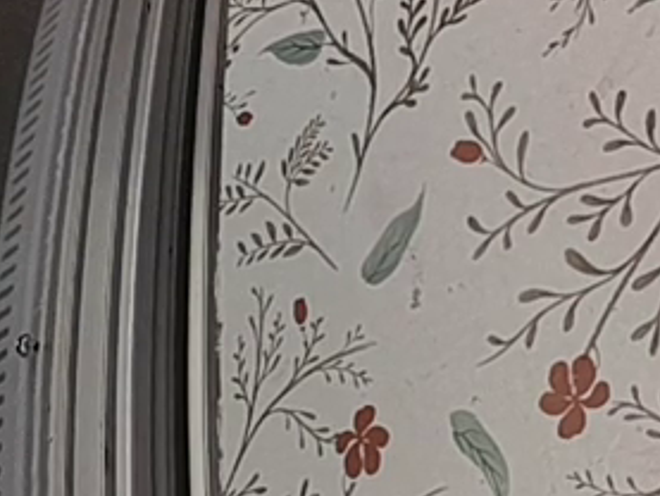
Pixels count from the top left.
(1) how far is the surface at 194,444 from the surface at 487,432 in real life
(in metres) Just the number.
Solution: 0.111
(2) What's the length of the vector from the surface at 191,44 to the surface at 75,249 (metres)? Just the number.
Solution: 0.102
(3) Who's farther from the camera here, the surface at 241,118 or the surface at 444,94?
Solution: surface at 241,118
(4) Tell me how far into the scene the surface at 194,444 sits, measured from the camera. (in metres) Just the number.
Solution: 0.263
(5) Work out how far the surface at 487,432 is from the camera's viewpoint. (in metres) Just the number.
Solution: 0.193
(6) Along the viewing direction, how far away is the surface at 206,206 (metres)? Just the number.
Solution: 0.297
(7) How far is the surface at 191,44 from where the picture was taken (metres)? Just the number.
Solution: 0.345
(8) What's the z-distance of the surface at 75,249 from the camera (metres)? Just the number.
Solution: 0.349
